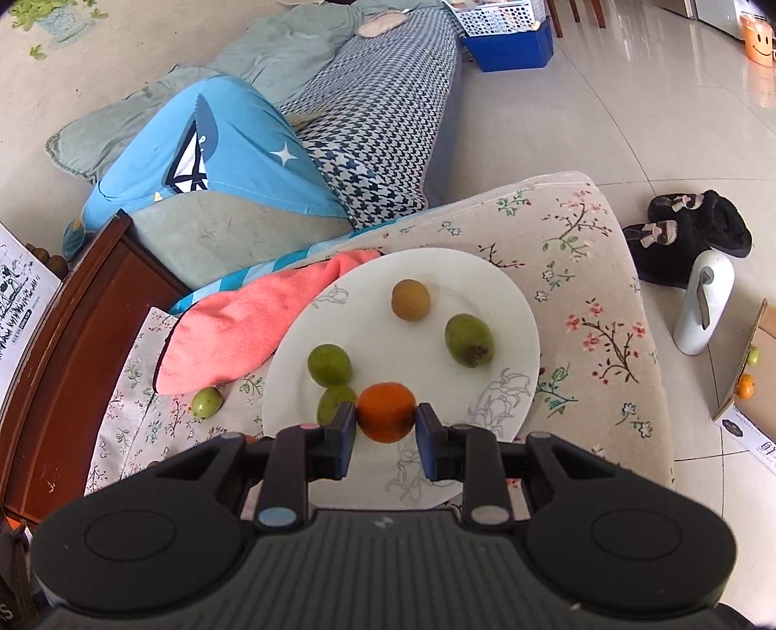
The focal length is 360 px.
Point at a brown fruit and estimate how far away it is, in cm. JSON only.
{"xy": [411, 300], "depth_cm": 24.9}
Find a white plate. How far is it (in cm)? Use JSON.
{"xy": [351, 316], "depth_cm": 29.1}
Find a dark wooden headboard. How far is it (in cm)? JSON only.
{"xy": [130, 281], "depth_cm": 44.8}
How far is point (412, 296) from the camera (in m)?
0.249
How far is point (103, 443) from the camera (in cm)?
35.3
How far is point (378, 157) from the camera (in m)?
0.506
